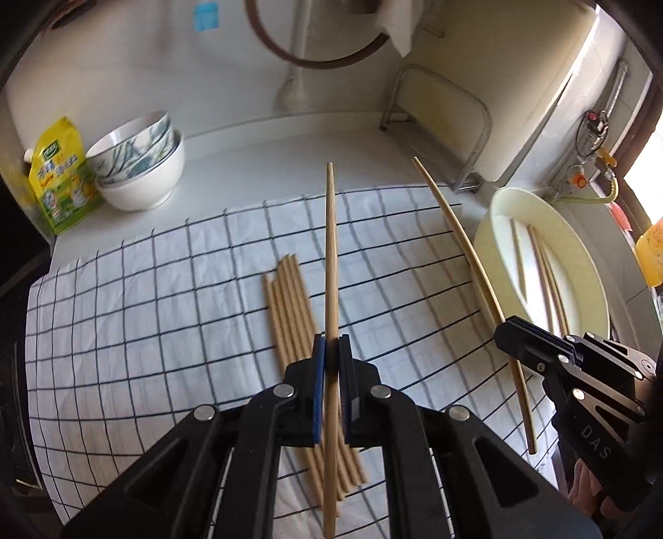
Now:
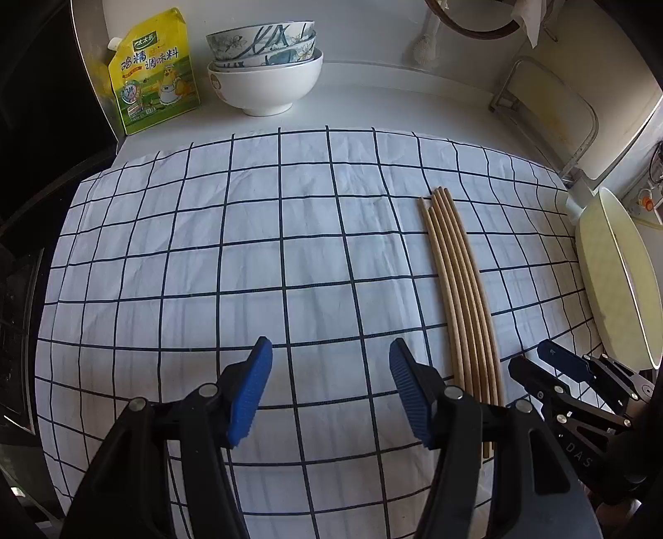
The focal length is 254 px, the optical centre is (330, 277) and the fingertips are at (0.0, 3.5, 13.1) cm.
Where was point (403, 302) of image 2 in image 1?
[244, 374]
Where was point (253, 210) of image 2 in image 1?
[140, 313]
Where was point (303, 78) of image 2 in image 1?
[167, 173]
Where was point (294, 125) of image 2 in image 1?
[164, 224]
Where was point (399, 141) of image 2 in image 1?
[248, 217]
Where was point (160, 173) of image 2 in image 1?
[81, 281]
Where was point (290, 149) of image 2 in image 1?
[161, 250]
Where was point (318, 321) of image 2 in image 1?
[188, 395]
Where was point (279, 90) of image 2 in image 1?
[150, 191]
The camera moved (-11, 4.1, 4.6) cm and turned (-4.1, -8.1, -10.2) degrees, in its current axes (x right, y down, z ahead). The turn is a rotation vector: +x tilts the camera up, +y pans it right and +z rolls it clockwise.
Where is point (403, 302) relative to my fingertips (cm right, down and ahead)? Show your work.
In image 1: (244, 374)
Lens distortion: too large to triangulate
Estimated depth ≈ 17.3 cm
Right of the camera = (x - centre x) * depth / focal length = (403 - 330) * 17.3 / 254 = 5.0 cm
Down from the camera = (y - centre y) * depth / focal length = (302 - 277) * 17.3 / 254 = 1.7 cm
Offset = (right, down, depth) - fingertips = (5.0, 1.7, 17.3) - (0.0, 3.5, 13.1) = (5.0, -1.8, 4.2) cm
Between the fingers? no
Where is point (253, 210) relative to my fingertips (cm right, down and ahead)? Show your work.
In image 1: (140, 313)
Lens distortion: too large to triangulate
Estimated depth ≈ 19.3 cm
Right of the camera ≈ -6.2 cm
Down from the camera ≈ -5.4 cm
Offset = (right, down, depth) - fingertips = (-6.2, -5.4, 19.3) - (0.0, 3.5, 13.1) = (-6.2, -8.9, 6.2) cm
Between the fingers? no
